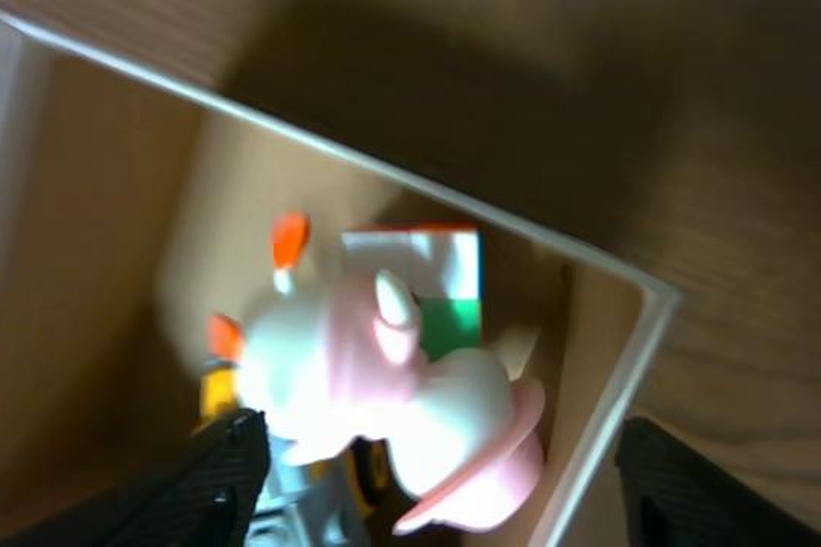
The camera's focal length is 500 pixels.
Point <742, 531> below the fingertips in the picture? Yes.
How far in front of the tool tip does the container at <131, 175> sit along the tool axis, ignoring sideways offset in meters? About 0.11 m.
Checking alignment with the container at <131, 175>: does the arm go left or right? Left.
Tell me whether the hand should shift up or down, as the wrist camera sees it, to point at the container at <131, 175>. Up.
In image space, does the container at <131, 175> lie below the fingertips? No.
